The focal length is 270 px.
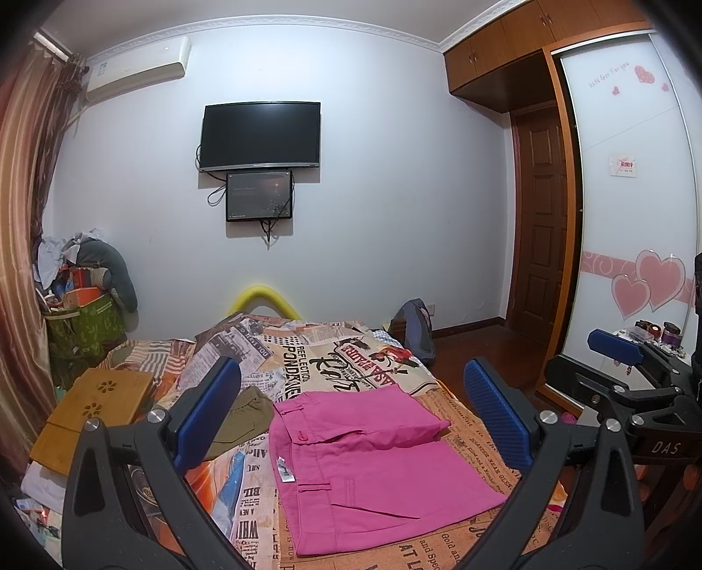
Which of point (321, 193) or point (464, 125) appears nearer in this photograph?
point (321, 193)

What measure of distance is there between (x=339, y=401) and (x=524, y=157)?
2.457m

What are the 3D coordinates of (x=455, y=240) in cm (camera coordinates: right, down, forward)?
(82.4, -33.7, 202.7)

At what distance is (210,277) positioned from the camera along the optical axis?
1527 mm

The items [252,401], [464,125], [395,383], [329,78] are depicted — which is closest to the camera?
[252,401]

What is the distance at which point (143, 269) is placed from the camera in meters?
1.360

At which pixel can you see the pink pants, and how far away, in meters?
(369, 465), 0.371 meters

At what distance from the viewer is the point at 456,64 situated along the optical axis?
4.992 ft

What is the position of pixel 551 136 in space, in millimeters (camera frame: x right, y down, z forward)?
(1625, -1195, 1506)

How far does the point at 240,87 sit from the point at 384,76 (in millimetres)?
1027

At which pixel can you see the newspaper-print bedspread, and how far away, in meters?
(334, 351), 0.848 meters

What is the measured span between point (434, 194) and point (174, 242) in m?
1.832

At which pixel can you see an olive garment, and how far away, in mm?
(246, 417), 552 mm

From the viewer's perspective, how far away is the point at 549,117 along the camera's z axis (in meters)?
1.449

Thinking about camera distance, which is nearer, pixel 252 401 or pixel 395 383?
pixel 252 401

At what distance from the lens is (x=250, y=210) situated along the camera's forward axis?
4.755 ft

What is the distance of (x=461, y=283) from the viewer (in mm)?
2139

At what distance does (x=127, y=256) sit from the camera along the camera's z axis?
130.2 centimetres

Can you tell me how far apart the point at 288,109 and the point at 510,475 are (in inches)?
74.19

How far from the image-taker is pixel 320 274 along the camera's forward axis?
175.0 cm

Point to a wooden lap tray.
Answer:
(101, 399)
